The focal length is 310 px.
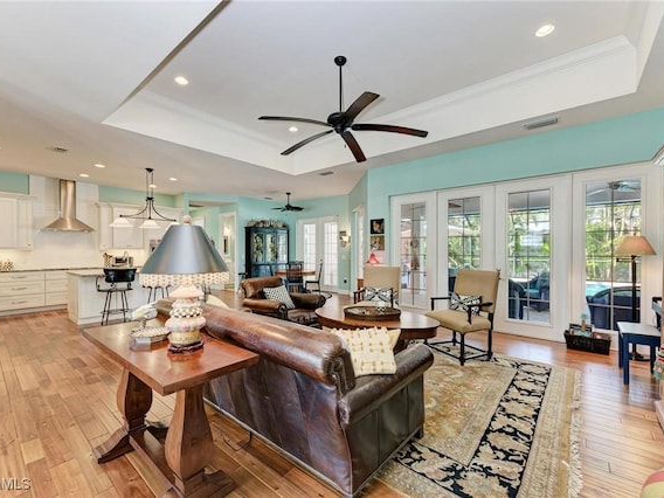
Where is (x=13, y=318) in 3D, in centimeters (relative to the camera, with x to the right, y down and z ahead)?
(-610, 133, 575)

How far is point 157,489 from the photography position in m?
1.71

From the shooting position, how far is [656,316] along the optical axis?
344 centimetres

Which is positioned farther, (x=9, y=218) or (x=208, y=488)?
(x=9, y=218)

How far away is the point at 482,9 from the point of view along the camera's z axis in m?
2.61

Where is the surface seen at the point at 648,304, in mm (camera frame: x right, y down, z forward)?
(3769, 662, 3798)

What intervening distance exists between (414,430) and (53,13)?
3761 mm

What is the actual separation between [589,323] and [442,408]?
2.98m

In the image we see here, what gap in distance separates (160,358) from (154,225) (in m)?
4.92

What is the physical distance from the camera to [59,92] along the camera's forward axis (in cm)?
302

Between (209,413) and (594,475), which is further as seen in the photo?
(209,413)

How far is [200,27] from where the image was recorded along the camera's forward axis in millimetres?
2714

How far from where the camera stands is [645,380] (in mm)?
3113

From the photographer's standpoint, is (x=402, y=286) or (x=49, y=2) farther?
(x=402, y=286)

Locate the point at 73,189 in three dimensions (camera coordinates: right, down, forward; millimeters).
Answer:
(-5913, -1348, 6888)

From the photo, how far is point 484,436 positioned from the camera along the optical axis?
2.21m

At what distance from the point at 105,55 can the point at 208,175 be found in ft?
12.8

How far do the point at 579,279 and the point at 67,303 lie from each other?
9.21m

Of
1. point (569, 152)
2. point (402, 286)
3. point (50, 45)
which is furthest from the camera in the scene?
point (402, 286)

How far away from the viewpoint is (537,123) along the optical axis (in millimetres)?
3922

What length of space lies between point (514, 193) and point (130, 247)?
8.49 metres

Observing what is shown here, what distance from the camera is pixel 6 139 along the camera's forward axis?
437 centimetres

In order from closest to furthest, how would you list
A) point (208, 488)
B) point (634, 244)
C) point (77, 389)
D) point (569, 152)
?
point (208, 488)
point (77, 389)
point (634, 244)
point (569, 152)
